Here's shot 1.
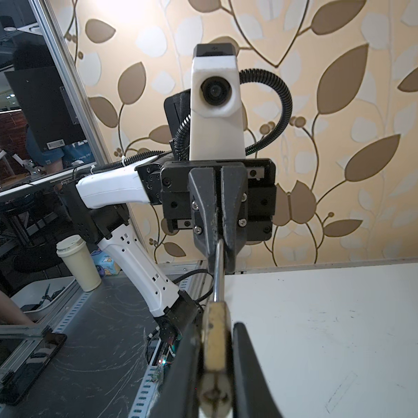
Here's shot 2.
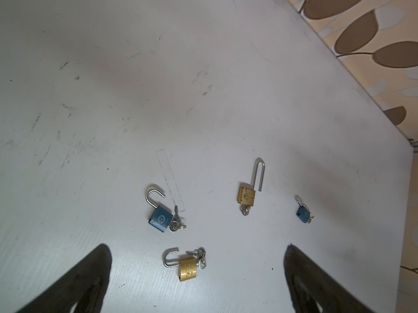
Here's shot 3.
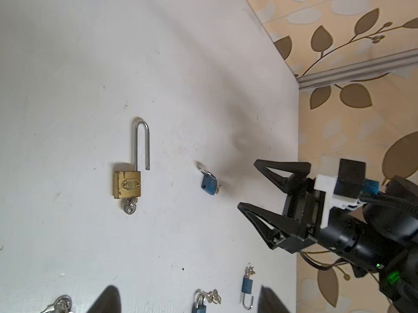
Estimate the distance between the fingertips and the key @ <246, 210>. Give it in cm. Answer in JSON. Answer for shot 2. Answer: {"result_cm": 22.3}
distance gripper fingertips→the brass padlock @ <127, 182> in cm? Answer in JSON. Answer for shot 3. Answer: {"result_cm": 16.8}
